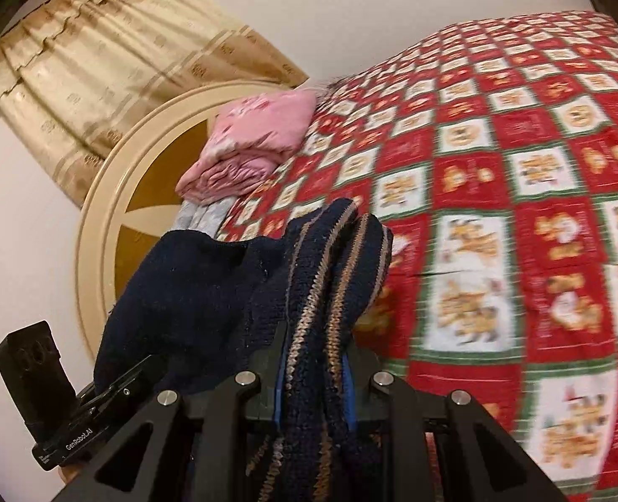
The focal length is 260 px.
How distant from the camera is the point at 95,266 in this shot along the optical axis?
70.0 centimetres

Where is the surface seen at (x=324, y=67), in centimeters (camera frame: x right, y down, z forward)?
(10.6, -128.4, 147.1)

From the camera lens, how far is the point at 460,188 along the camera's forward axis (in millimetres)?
249

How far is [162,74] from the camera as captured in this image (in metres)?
0.894

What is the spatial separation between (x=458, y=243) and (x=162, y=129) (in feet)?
3.767

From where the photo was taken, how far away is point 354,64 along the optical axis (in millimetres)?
1436

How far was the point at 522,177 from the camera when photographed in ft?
0.641

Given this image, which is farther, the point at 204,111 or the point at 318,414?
the point at 204,111

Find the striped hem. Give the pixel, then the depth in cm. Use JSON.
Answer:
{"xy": [333, 266], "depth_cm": 12.0}

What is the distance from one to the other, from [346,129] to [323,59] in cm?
132.5

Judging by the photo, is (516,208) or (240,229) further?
(240,229)

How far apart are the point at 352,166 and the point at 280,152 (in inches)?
14.60

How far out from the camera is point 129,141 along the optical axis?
796 millimetres

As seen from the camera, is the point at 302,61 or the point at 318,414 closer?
the point at 318,414

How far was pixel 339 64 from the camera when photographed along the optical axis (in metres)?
1.452

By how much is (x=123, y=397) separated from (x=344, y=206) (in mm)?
197

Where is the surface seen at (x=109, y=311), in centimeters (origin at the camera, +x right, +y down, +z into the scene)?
(-73.3, 21.1, 72.4)

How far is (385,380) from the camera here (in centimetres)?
7.3
